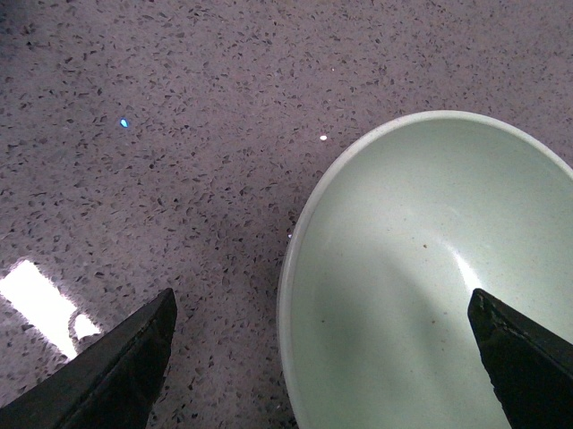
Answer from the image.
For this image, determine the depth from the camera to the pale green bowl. 15.9 cm
